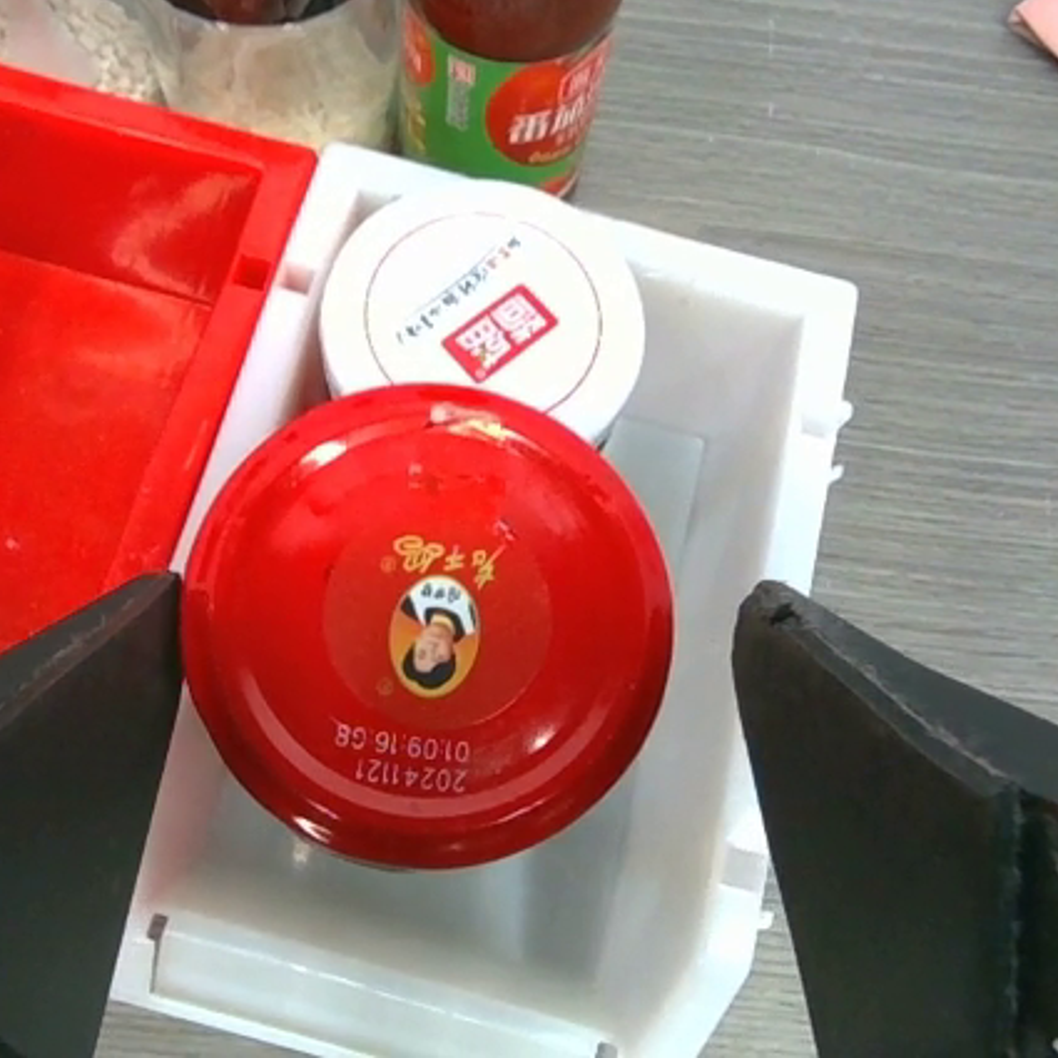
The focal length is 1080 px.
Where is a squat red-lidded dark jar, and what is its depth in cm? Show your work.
Location: (429, 623)
Opposite edges: (182, 627), (670, 627)
Apparent size = 670 - 182 = 488 px
Physical size ≈ 6.4 cm
Distance from the camera = focal length · physical size / apparent size = 1080 · 6.4 / 488 = 14.2 cm
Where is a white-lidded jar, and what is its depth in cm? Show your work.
Location: (481, 287)
Opposite edges: (328, 273), (642, 329)
Apparent size = √((642 - 328)² + (329 - 273)²) = 319 px
Physical size ≈ 6.0 cm
Distance from the camera = focal length · physical size / apparent size = 1080 · 6.0 / 319 = 20.3 cm
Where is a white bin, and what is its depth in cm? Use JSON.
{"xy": [568, 952], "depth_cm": 25.5}
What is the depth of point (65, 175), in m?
0.257
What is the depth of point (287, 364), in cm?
21.7
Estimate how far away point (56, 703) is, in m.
0.105
